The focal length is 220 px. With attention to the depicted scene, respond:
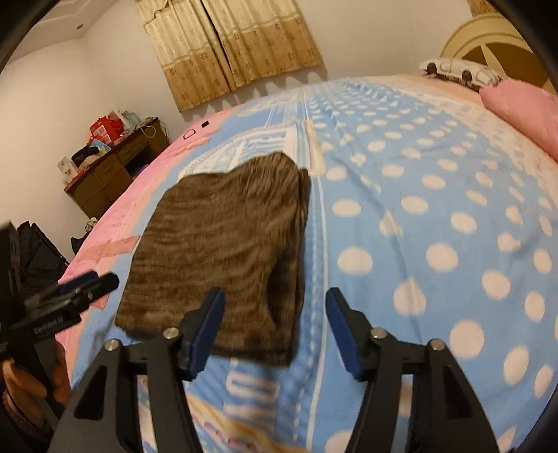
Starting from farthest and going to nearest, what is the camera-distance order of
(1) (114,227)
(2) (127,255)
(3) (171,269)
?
(1) (114,227), (2) (127,255), (3) (171,269)

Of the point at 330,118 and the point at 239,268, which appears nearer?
the point at 239,268

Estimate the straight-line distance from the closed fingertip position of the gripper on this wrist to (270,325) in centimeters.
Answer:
2.3

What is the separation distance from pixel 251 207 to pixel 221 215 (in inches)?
1.36

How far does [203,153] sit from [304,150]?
324mm

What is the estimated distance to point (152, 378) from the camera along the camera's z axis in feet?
0.161

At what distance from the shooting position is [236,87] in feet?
5.329

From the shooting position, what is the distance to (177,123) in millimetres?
1962

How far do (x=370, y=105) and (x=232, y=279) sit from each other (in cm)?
53.3

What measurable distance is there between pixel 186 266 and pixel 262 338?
0.109 metres

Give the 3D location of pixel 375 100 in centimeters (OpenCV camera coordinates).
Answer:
(29.2, -39.1, 45.6)

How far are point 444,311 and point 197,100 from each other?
2332 mm

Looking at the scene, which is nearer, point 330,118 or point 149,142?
point 330,118

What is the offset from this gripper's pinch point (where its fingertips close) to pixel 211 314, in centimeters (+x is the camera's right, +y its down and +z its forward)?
(-2.9, -0.1, -3.8)

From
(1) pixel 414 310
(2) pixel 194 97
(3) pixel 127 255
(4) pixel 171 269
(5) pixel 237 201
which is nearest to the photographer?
(1) pixel 414 310

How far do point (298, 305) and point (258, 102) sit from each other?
1.087m

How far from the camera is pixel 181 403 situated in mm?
43

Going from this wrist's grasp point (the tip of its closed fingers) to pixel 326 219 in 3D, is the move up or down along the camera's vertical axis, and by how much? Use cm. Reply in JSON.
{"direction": "up", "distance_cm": 5.6}

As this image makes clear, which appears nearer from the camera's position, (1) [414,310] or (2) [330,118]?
(1) [414,310]

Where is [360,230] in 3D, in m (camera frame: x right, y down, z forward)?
(0.082, -0.008, 0.186)

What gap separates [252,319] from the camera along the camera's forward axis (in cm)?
14.4

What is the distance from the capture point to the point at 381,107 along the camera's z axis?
40.2 cm

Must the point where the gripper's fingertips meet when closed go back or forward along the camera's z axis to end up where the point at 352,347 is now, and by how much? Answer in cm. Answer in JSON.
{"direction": "back", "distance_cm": 5.7}

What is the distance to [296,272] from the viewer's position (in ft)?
0.541

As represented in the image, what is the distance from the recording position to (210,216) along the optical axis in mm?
238

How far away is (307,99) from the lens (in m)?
0.648

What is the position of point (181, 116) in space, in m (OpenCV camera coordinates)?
(-0.992, -1.337, 1.904)
